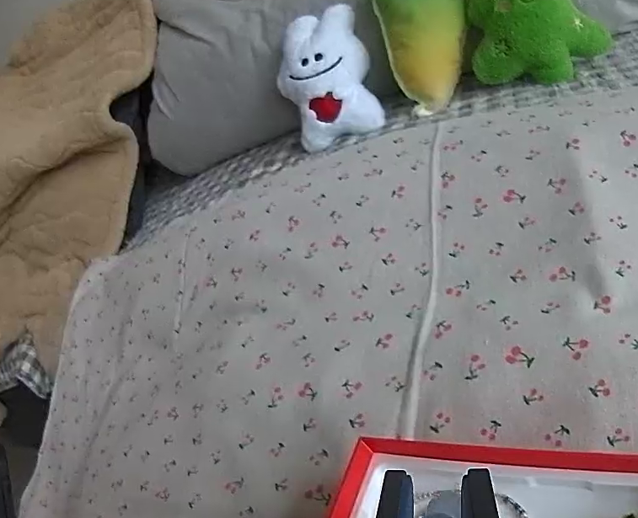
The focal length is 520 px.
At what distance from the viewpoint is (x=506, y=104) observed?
1.793 ft

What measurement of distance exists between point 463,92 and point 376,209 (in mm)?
270

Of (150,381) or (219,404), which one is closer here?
(219,404)

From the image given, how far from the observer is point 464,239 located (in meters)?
0.41

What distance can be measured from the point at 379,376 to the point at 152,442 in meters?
0.24

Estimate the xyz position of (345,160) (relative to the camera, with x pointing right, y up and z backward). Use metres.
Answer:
(0.026, 0.105, -0.544)

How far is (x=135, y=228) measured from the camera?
3.082 ft

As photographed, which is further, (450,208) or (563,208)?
(450,208)

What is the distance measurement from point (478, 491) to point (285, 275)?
405 millimetres

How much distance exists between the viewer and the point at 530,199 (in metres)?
0.39

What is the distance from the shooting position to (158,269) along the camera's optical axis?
0.64m

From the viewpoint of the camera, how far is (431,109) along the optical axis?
0.62 m

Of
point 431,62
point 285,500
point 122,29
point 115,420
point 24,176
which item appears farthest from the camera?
point 122,29

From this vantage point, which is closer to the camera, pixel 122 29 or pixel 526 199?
pixel 526 199

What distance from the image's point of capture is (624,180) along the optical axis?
34.6cm

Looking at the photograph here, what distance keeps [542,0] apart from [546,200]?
0.30 m

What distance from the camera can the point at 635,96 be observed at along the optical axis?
15.54 inches

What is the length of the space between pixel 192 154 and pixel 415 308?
635 mm

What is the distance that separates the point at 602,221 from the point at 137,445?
0.45m

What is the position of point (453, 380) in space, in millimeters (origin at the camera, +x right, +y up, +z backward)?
(86, -78, -318)

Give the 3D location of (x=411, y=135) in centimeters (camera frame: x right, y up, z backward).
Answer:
(9.1, 13.0, -52.1)

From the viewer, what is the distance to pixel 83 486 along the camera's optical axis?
0.47 metres

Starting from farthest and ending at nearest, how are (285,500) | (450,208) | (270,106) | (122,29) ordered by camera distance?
(122,29) → (270,106) → (450,208) → (285,500)
